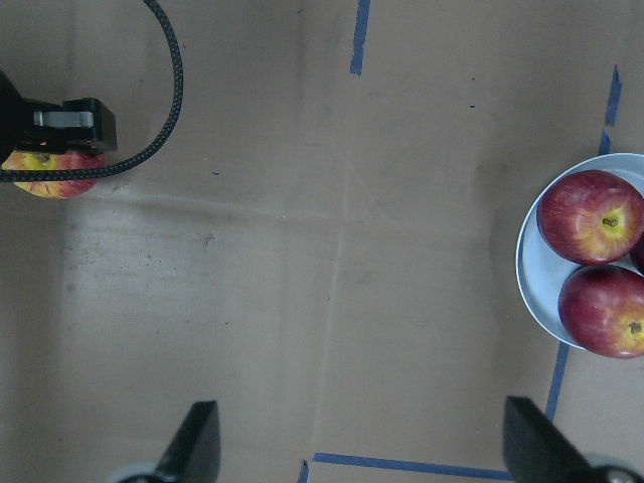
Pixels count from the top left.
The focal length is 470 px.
**Can you tell me how I should move the hand, sideways, vertically and forward or back, to get to the apple at 21,160, in centimetres?**
24.7 cm left / 10.2 cm up / 20.9 cm forward

**Work out how far left or right the plate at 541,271 is from the claw. I need it in centimetres.**
19.3 cm right

**Depth reading at the plate, in centimetres?**
44.0 cm

